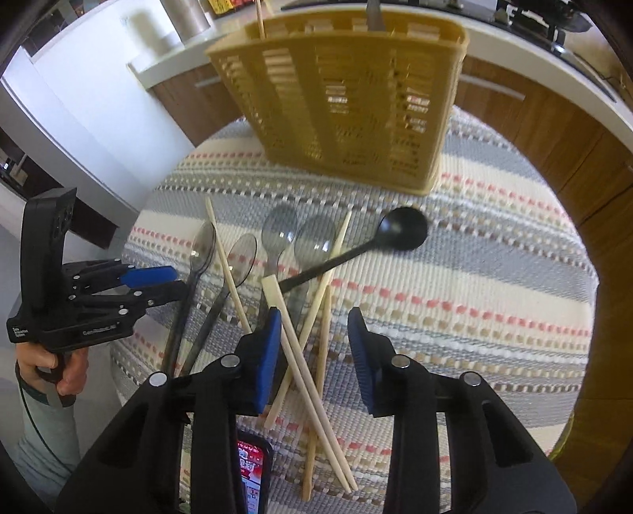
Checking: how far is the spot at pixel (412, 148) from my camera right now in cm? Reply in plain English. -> That's 15.5 cm.
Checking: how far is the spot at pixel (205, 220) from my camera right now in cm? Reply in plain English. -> That's 25.1 cm.
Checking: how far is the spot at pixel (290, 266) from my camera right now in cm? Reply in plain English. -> That's 20.7 cm.
